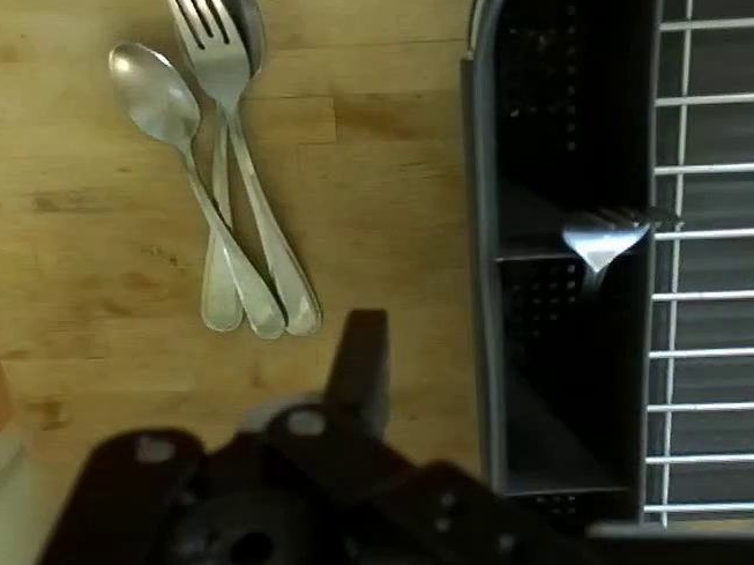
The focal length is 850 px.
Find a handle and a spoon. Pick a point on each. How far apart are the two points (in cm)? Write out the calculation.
Handle: at (263, 311), depth ≈ 45.1 cm
Spoon: at (150, 86), depth ≈ 39.7 cm
Difference in the image plane ≈ 11.7 cm
Depth difference = 45.1 − 39.7 = 5.4 cm
Total distance = √(difference in the image plane² + depth difference²) = √(11.7² + 5.4²) = 12.9 cm
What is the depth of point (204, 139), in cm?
41.8
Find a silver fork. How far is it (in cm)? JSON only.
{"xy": [222, 62], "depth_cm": 39.5}
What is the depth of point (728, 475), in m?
0.431
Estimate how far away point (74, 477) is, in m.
0.506
